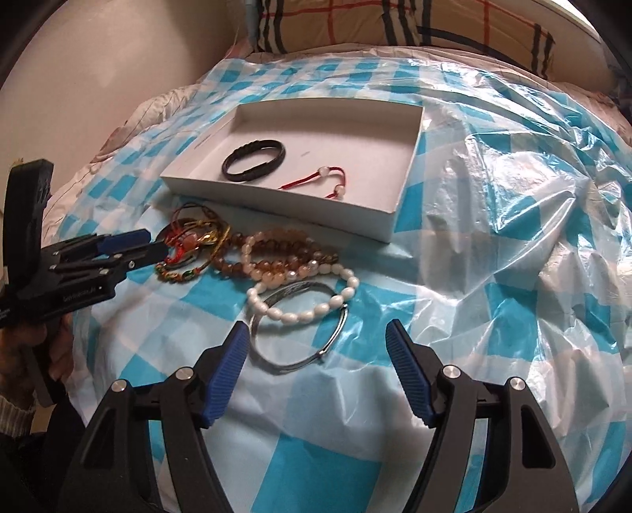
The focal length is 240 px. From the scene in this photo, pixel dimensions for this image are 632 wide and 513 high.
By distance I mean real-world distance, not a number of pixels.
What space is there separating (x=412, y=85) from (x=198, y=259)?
0.47 meters

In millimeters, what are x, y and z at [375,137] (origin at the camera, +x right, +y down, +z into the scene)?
(68, -150, 253)

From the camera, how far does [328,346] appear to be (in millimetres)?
133

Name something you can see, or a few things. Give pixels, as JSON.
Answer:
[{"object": "silver bangle", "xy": [300, 354]}]

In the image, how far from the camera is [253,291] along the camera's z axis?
6.59 inches

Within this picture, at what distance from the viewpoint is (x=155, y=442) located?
92 mm

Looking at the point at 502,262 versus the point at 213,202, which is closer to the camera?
the point at 502,262

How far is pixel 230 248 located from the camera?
0.668 ft

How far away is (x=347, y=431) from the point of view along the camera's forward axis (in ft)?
0.31

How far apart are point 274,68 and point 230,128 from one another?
47.3 centimetres

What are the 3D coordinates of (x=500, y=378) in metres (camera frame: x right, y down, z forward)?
(0.098, 0.061, 0.092)

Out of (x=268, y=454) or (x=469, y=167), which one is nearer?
(x=268, y=454)

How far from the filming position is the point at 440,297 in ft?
0.48

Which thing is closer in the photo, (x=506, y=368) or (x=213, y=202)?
(x=506, y=368)

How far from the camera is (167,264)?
0.20 metres

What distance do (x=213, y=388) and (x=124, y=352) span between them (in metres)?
0.12

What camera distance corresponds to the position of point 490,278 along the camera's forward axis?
13.7 cm

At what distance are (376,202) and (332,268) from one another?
3.02 inches
